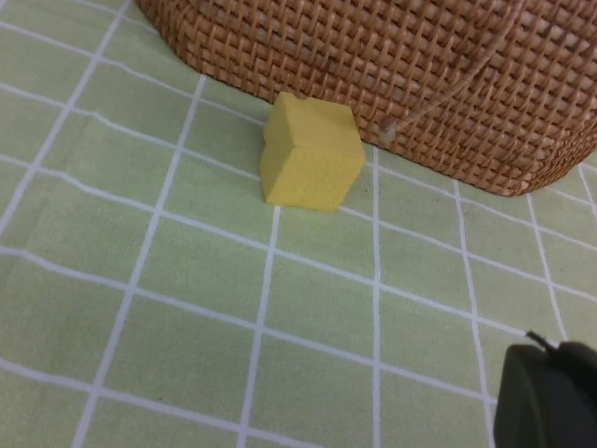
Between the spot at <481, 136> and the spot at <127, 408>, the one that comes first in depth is the spot at <127, 408>.
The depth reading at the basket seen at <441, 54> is 28.3 centimetres.
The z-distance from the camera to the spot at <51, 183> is 24.0 centimetres.
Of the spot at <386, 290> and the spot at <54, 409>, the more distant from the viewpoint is the spot at <386, 290>.
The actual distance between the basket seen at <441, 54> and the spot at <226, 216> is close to 11.8 centimetres.
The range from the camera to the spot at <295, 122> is 26.5 centimetres.
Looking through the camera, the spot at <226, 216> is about 26.5 centimetres away.
